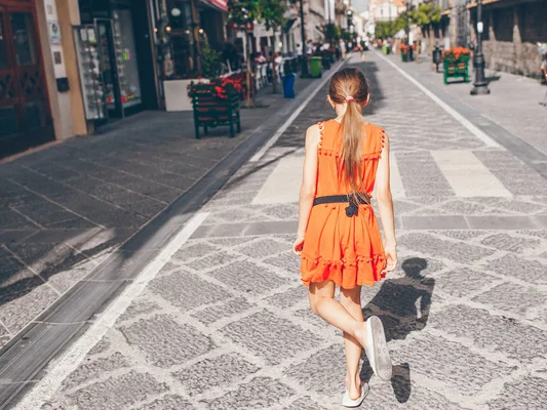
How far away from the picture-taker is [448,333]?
3.63m

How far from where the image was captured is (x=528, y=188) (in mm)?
6874

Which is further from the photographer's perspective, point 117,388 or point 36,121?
point 36,121

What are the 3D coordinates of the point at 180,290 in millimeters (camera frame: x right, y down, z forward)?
(-653, 599, 4532)

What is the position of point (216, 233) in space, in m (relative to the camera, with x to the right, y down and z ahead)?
(-0.52, 0.26, 5.91)

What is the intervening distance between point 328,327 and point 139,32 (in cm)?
1591

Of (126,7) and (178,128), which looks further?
(126,7)

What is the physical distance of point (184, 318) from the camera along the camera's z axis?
13.4ft

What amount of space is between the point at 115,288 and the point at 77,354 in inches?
42.3

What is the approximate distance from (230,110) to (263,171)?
3.39 meters

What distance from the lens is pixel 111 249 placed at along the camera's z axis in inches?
224

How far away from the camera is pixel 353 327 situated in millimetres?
2676

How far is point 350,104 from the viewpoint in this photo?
264 cm

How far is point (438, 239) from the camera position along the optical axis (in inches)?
211

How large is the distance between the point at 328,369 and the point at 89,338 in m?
1.48

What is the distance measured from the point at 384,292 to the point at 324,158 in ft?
5.95

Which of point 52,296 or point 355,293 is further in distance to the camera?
point 52,296

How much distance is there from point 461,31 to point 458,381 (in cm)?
3626

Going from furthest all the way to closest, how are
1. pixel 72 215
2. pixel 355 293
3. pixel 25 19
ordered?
1. pixel 25 19
2. pixel 72 215
3. pixel 355 293

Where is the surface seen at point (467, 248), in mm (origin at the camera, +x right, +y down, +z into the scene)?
(1526, 343, 5072)

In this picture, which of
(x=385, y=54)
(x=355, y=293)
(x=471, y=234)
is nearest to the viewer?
(x=355, y=293)

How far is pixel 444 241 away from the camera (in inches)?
208

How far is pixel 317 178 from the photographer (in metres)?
2.81
